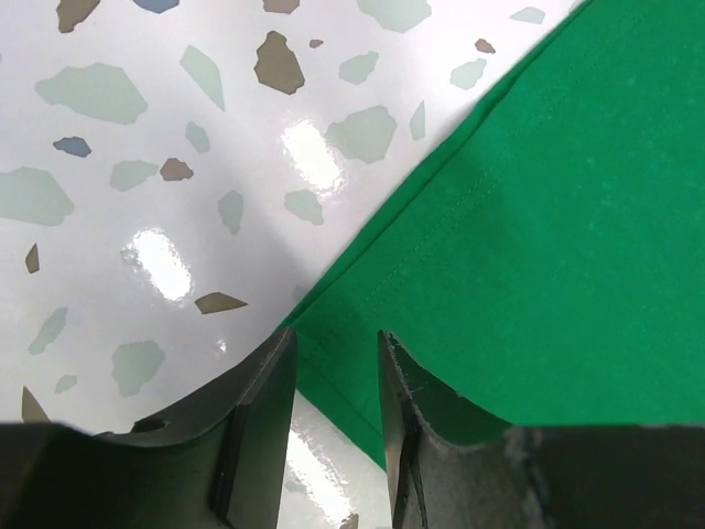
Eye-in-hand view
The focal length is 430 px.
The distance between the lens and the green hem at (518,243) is 17.8 cm.
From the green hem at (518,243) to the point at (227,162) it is 12.0 cm.
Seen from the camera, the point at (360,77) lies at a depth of 16.4 cm.
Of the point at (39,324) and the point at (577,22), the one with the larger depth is the point at (577,22).
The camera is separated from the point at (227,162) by 15.8 cm.
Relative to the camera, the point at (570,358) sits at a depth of 18.6 cm.
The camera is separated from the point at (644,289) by 19.1 cm.
